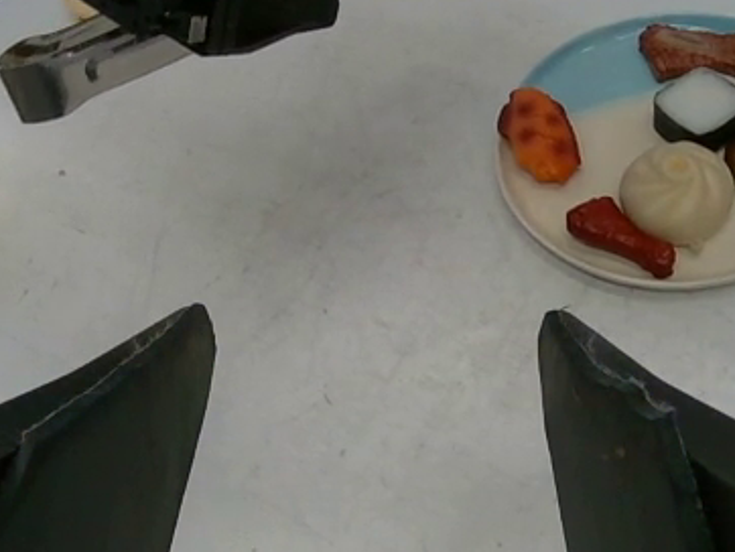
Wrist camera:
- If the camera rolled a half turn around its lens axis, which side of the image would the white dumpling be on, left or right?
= left
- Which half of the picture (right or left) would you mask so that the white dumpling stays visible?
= left
